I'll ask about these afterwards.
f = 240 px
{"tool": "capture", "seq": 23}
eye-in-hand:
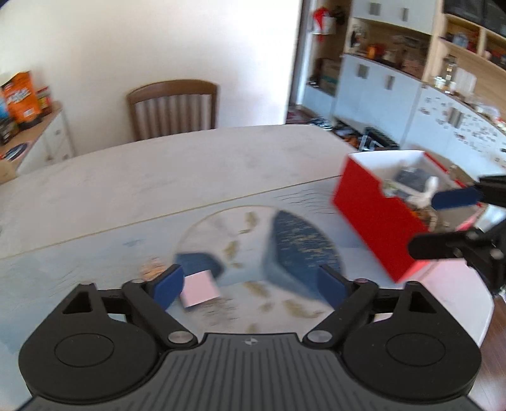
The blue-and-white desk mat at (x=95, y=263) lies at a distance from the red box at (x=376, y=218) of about 0.44 m.
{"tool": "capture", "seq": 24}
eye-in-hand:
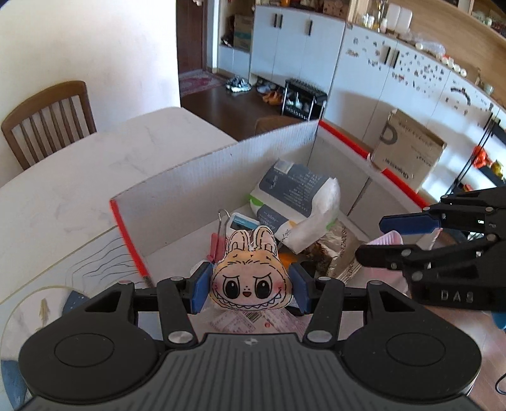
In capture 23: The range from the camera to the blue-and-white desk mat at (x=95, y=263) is 0.30 m.
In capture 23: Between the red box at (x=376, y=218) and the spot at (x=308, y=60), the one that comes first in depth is the red box at (x=376, y=218).
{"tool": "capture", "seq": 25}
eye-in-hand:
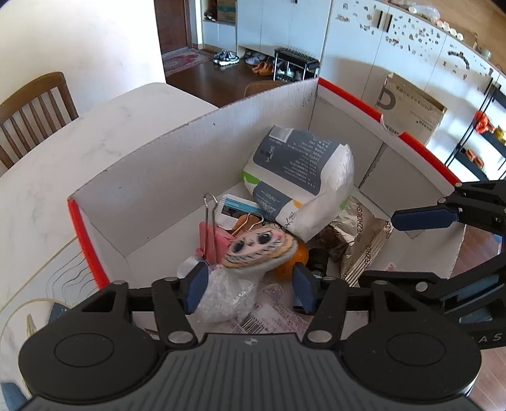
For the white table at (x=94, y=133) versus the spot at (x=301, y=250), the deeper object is the white table at (x=94, y=133).
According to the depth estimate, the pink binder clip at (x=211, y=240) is 0.20 m from the camera.
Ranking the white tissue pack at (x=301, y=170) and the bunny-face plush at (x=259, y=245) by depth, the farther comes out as the white tissue pack.
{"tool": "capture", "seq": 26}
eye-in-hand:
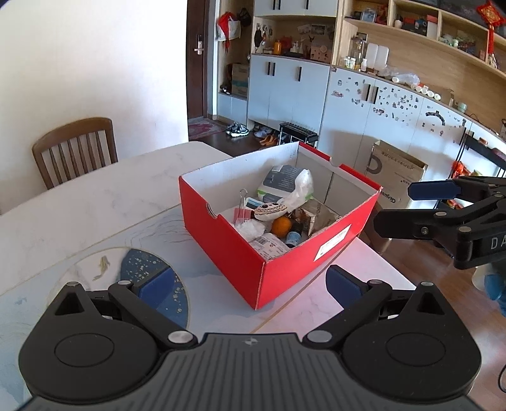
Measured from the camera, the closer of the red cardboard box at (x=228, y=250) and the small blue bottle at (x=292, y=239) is the red cardboard box.
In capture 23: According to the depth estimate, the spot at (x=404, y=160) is 0.45 m from the camera.
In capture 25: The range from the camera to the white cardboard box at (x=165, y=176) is 0.19 m.
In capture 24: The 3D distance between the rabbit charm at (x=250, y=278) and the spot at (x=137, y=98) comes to 1.22 m.
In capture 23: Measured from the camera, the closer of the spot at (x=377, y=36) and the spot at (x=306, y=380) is the spot at (x=306, y=380).
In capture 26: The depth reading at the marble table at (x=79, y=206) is 0.45 m.
